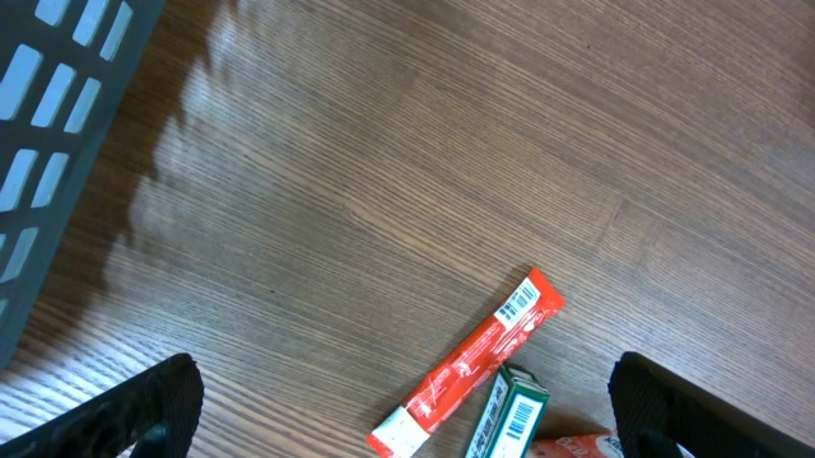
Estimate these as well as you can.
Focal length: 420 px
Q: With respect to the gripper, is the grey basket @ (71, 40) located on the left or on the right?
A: Left
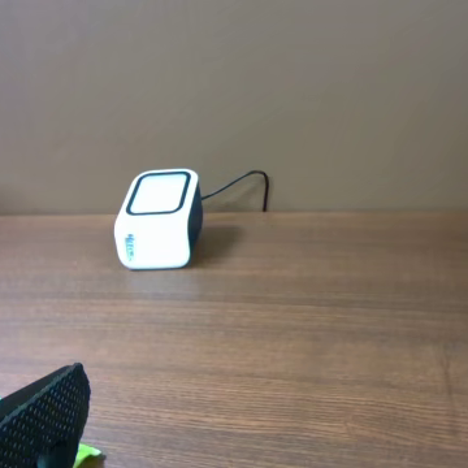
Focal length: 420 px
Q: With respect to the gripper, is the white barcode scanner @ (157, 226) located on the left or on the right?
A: Left
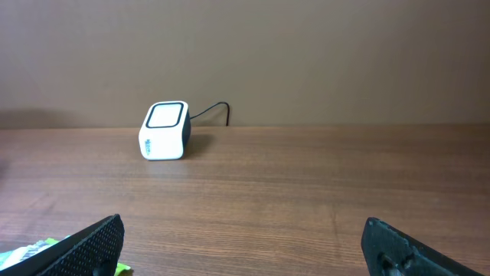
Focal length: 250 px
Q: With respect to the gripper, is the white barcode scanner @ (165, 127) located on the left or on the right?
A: Left
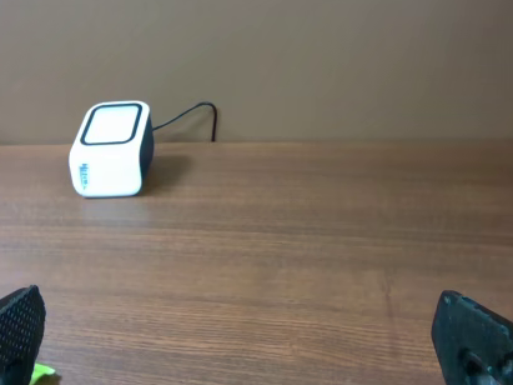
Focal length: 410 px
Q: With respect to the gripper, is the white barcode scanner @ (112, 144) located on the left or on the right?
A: Left
